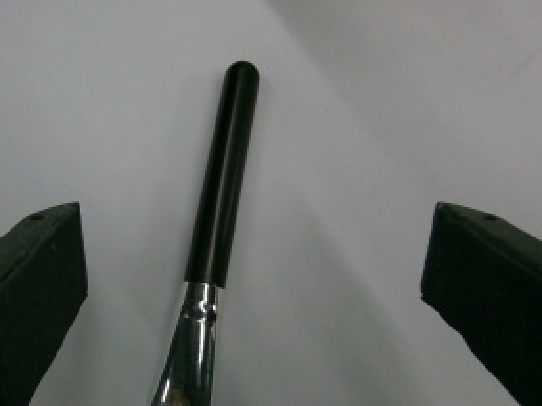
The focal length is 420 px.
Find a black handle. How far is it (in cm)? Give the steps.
Location: (211, 244)
Opposite edges: (207, 170), (242, 176)
Apparent size = √((242 - 207)² + (176 - 170)²) = 36 px
Physical size ≈ 1.1 cm
Distance from the camera = focal length · physical size / apparent size = 420 · 1.1 / 36 = 12.8 cm
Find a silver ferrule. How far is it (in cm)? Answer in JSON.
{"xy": [180, 405], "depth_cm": 10.6}
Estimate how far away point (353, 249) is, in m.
0.132
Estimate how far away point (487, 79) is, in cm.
16.0
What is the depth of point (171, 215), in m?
0.128
